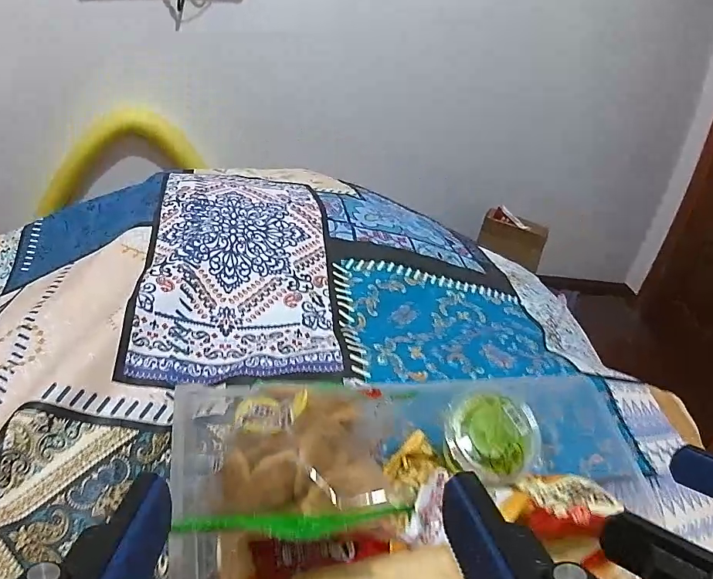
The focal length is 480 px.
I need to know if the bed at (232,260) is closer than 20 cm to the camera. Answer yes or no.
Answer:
No.
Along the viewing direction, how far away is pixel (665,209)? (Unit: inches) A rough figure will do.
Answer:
Its depth is about 72 in.
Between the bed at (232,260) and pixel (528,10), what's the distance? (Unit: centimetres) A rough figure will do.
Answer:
The distance is about 133 cm.
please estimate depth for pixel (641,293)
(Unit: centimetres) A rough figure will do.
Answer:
Close to 201 cm.
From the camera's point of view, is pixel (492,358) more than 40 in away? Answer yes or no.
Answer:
No.
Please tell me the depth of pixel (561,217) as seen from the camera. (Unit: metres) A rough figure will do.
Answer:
Looks like 1.73 m.
